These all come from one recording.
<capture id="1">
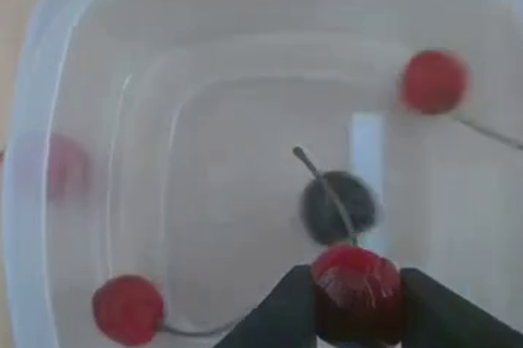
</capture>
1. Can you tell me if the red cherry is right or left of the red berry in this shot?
right
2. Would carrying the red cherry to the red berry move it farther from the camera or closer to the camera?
farther
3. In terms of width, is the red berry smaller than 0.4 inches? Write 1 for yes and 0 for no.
0
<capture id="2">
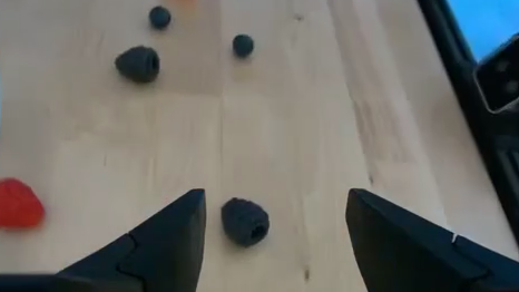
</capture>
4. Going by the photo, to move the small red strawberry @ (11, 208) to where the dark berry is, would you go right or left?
right
